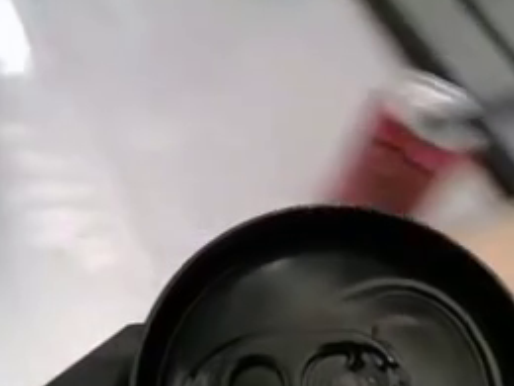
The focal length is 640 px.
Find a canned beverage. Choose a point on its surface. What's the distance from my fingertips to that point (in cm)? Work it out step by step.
Where the fingertips would meet: at (336, 359), depth ≈ 10.9 cm
Canned beverage: at (420, 141), depth ≈ 37.0 cm
Forward = object depth - fingertip depth = 37.0 - 10.9 = 26.1 cm
Right of the fingertips ≈ 7.4 cm
Down from the fingertips ≈ -8.1 cm
Distance = sqrt(forward^2 + right^2 + down^2) = sqrt(26.1^2 + 7.4^2 + (-8.1)^2) = 28.3 cm
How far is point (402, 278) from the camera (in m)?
0.089
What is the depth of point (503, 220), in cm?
44.7
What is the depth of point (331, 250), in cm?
9.1
